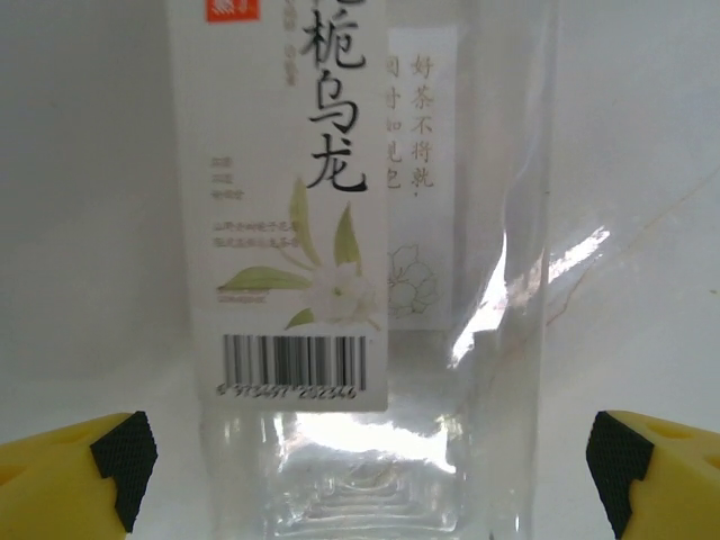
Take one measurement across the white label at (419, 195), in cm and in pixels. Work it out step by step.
Physical size ≈ 7.9 cm
Opposite edges: (417, 329), (422, 30)
Apparent size = √((422 - 417)² + (329 - 30)²) = 299 px
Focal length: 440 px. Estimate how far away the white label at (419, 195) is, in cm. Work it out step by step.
Depth = focal length × physical size / apparent size = 440 × 7.9 / 299 = 11.6 cm
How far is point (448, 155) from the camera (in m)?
0.118
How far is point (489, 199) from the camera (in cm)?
12.0
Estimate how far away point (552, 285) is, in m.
0.124
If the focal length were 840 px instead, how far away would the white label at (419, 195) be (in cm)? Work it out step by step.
Depth = focal length × physical size / apparent size = 840 × 7.9 / 299 = 22.2 cm
